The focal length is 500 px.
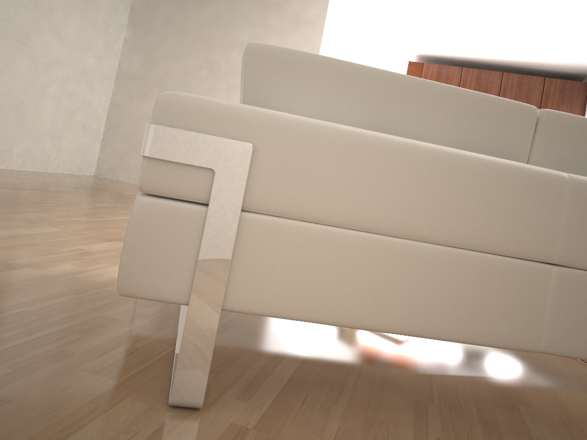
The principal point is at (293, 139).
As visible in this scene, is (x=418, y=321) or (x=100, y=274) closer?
(x=418, y=321)

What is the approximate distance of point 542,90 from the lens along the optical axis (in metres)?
7.76

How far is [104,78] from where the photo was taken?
19.7 ft

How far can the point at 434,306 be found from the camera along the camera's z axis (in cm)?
102

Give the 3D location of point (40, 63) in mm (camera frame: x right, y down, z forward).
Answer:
(-2526, -759, 5021)

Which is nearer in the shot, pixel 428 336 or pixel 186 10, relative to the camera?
pixel 428 336

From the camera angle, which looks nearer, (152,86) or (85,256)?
(85,256)

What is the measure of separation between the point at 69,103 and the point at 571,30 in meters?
5.92

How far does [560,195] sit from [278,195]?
2.01ft

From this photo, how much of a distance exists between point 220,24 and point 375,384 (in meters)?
5.22

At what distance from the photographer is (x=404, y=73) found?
8955 millimetres

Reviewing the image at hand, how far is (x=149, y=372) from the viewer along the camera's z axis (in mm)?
1049

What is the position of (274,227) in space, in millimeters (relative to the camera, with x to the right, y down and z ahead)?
(-37, 168, 962)

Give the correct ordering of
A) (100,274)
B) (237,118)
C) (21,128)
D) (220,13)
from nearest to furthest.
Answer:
(237,118)
(100,274)
(21,128)
(220,13)

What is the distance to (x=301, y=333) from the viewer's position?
1.50m

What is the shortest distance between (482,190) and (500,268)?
167 mm

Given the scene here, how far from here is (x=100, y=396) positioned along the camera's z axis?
0.91 meters

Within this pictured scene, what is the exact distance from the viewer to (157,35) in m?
6.12

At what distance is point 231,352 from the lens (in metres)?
1.25

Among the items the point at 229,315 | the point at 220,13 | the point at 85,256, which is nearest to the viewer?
the point at 229,315

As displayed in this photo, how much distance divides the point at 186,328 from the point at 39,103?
4853 mm

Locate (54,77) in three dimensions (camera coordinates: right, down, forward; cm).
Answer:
(-249, -65, 522)

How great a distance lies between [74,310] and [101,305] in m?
0.09
